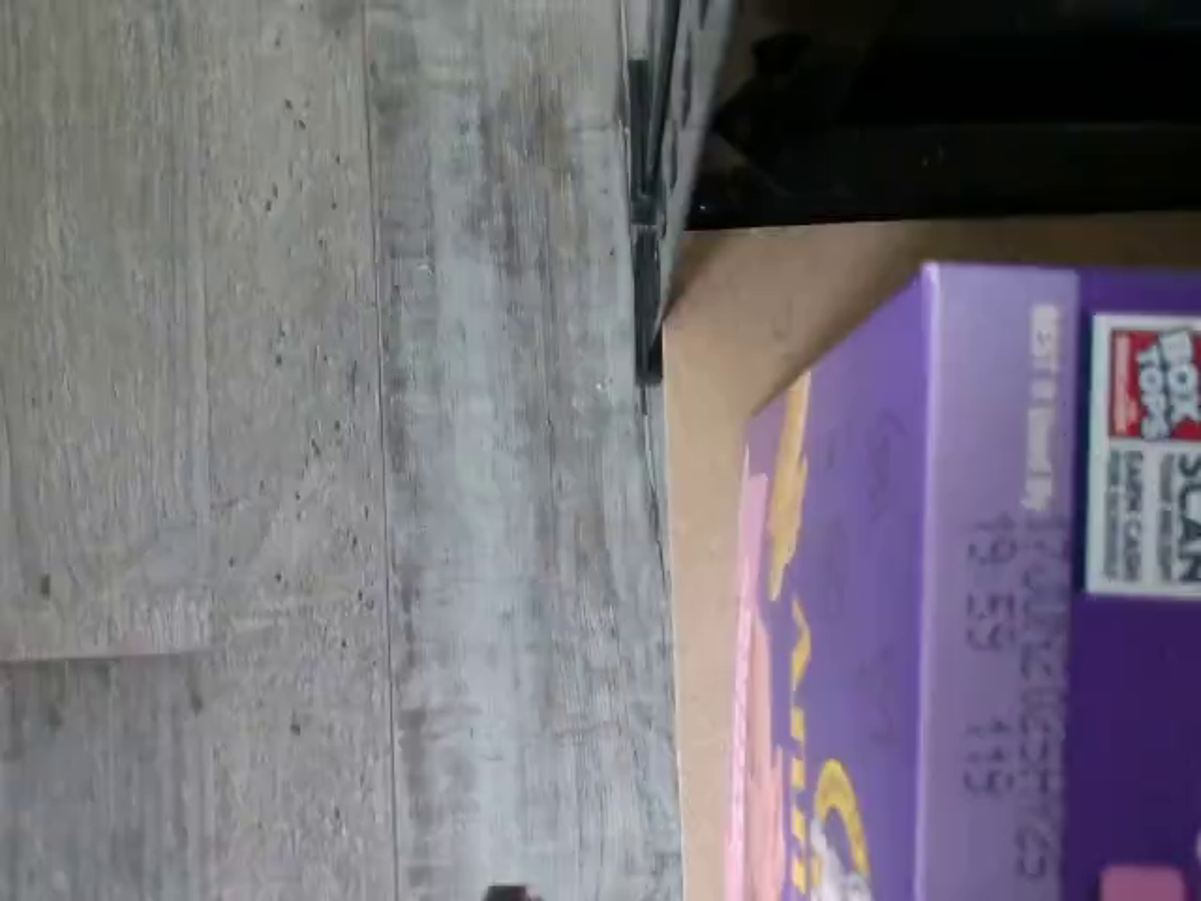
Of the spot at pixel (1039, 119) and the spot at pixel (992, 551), the spot at pixel (992, 551) is higher.
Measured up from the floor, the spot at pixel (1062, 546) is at 27.6 cm.
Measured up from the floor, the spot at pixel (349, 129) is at 0.0 cm.
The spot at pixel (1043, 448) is 27.6 cm above the floor.
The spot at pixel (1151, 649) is 27.7 cm above the floor.
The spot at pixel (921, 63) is 13.9 cm above the floor.
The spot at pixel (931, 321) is 27.4 cm above the floor.
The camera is 37.5 cm above the floor.
